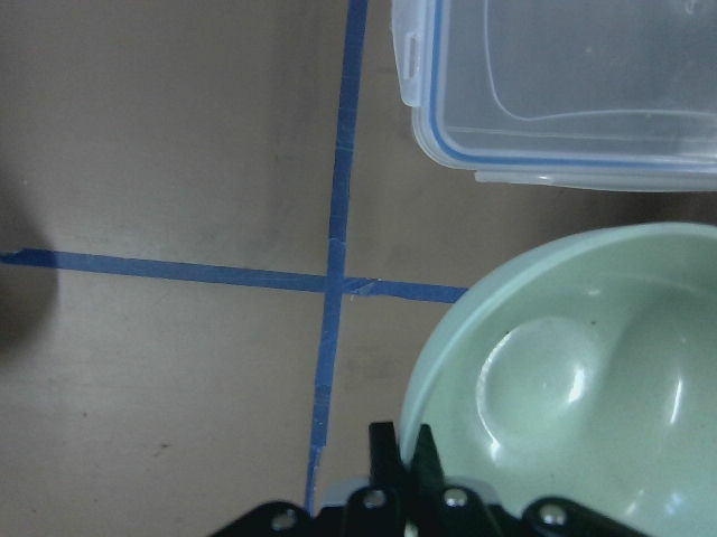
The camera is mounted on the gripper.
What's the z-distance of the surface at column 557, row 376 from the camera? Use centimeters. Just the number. 18.6
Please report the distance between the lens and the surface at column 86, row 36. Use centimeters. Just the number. 27.0
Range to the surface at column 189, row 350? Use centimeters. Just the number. 30.7
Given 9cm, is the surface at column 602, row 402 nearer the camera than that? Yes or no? No.
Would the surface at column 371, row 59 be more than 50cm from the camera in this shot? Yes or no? No.
